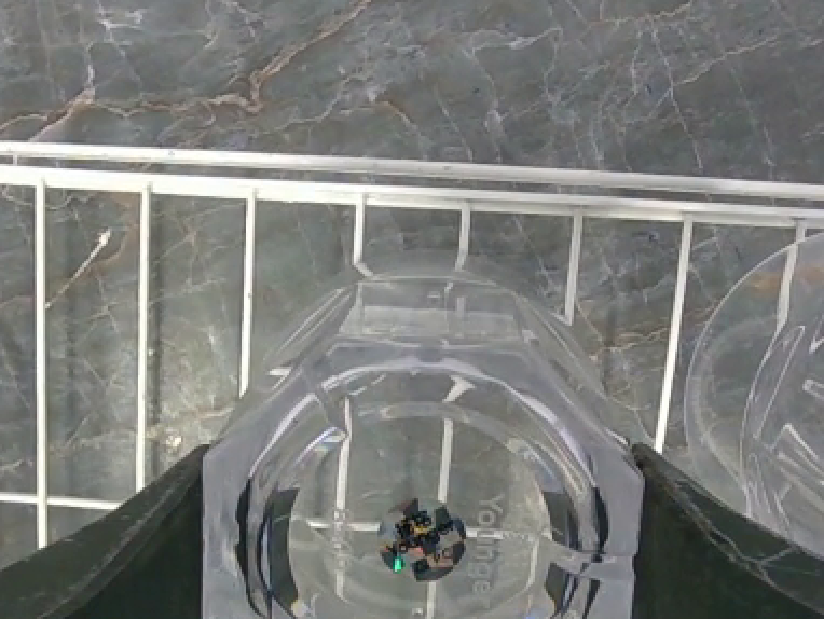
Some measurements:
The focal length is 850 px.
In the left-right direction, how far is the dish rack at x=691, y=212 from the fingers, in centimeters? Right: 7.6 centimeters.
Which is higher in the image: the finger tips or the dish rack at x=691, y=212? The dish rack at x=691, y=212.
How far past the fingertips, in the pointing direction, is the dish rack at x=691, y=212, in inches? 4.3 inches.
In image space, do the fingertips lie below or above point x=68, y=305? Below.
